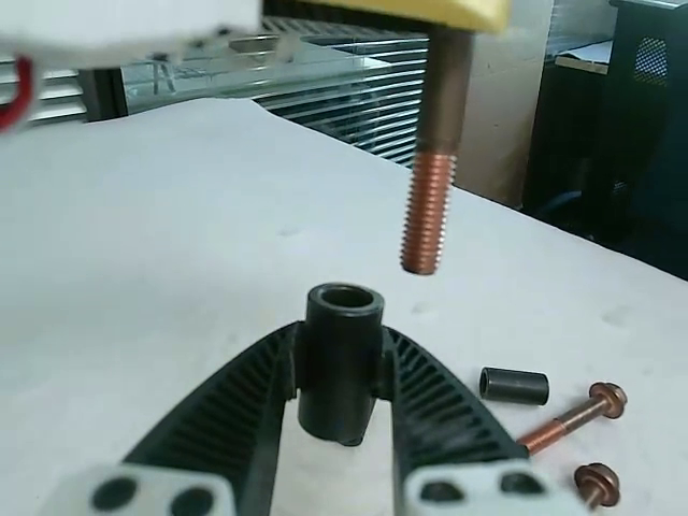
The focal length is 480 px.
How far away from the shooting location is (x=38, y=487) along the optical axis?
0.702 ft

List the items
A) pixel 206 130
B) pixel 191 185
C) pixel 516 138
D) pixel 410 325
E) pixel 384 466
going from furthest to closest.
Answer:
pixel 516 138 > pixel 206 130 > pixel 191 185 > pixel 410 325 > pixel 384 466

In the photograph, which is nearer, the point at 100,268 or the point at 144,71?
the point at 100,268

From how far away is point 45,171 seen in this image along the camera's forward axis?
19.44 inches

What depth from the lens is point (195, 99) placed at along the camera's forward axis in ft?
2.492

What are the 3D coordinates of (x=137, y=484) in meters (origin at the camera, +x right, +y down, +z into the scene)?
(-0.033, 0.034, 0.073)

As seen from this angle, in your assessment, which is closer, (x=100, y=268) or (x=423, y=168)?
(x=423, y=168)

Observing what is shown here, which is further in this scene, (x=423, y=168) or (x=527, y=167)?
(x=527, y=167)

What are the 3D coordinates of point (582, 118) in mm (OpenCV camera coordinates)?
(699, -428, 1494)

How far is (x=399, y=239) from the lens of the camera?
16.91 inches

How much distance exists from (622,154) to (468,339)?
1.118ft

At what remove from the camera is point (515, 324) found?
1.107 feet

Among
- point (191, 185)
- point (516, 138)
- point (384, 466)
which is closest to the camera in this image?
point (384, 466)

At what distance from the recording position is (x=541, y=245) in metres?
0.434

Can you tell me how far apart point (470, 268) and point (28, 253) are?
34.3 cm

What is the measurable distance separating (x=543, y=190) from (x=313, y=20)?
163.1 cm

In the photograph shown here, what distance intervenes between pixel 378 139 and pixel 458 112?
3.298ft

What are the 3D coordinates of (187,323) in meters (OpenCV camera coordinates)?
(-0.108, 0.042, 0.315)

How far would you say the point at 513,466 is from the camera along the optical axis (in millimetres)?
81

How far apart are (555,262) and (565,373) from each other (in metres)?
0.136

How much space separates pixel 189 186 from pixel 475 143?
0.906 m

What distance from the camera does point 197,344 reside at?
299 mm

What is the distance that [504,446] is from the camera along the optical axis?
8.7cm
